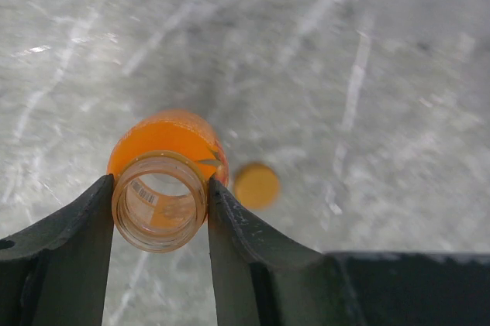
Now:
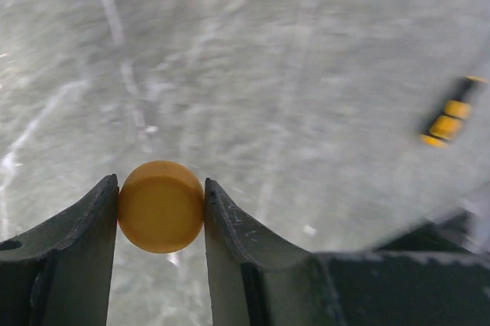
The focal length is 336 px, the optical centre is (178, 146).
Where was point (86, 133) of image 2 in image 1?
[282, 195]
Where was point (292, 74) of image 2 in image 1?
[484, 204]
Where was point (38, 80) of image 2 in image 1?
[267, 138]
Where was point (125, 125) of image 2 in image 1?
[316, 199]
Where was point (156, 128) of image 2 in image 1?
[339, 211]
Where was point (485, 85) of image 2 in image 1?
out of view
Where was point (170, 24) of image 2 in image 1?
[395, 126]
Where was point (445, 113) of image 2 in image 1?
out of view
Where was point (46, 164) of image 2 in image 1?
hidden
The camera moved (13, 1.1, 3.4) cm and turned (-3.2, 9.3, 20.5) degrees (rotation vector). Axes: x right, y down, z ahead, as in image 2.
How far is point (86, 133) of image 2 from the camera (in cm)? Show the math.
Same point in image 1: (282, 195)
Lens distortion: small
With the camera's turn undone = (282, 195) rotated by (3.2, -9.3, -20.5) degrees = (232, 146)
Disparity in x = 232 - 86 = 146 px
Pixels from centre = 232 - 178 = 54 px
Depth = (focal length * move right - pixels from centre * move ahead) / disparity = (336 * 13 - 54 * 3.4) / 146 = (4368 - 183.6) / 146 = 4184.4 / 146 = 28.7 cm
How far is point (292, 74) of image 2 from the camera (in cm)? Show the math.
Same point in image 1: (484, 204)
Lens distortion: too large to triangulate
Depth ≈ 34.1 cm
